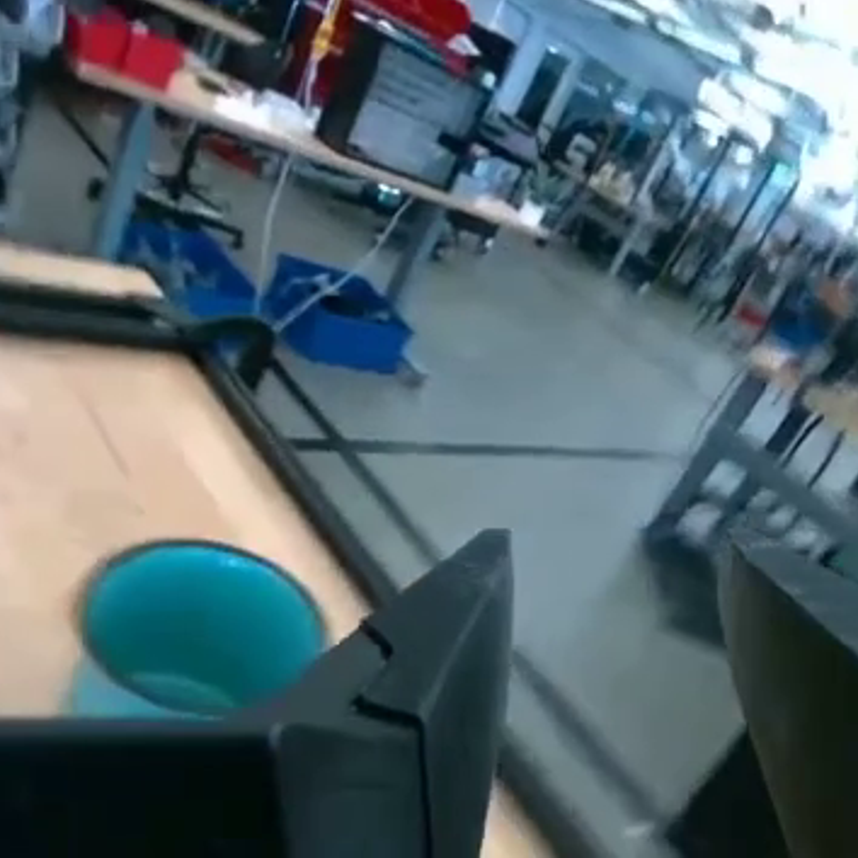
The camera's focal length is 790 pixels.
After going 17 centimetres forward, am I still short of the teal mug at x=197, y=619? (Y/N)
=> Y
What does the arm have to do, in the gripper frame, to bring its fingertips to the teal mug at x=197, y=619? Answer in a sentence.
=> In the end effector's frame, the offset from the fingertips to the teal mug at x=197, y=619 is 18.7 centimetres left, 18.0 centimetres down and 24.8 centimetres forward.
